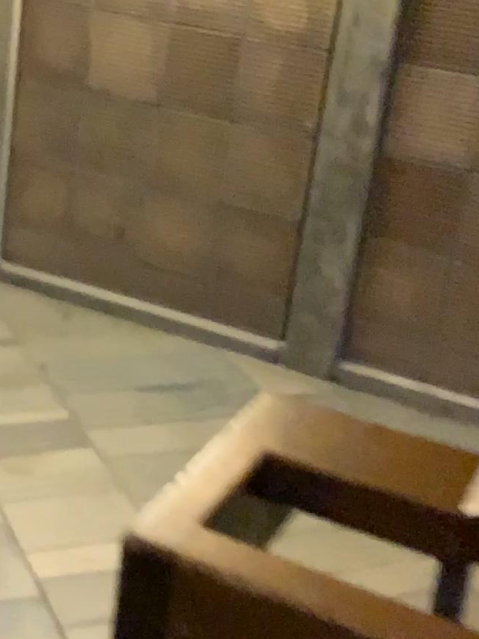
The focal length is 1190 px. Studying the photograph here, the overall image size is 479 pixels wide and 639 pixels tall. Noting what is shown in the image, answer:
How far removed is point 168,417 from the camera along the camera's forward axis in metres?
3.20

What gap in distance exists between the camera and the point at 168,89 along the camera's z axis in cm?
352

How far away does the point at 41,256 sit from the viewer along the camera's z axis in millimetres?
3880

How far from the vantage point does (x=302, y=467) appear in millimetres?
1033

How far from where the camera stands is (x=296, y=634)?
2.80 feet

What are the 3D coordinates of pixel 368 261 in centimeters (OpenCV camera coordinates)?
(37, -17, 343)

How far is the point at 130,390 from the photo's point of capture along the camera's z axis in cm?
332

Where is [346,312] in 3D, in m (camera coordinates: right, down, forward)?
(0.31, -0.02, 3.49)

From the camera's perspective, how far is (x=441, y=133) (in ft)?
10.7

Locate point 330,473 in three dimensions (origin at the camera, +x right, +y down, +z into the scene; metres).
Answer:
(0.08, 0.13, 1.03)

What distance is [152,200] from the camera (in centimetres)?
366

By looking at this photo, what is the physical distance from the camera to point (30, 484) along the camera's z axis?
9.10 feet
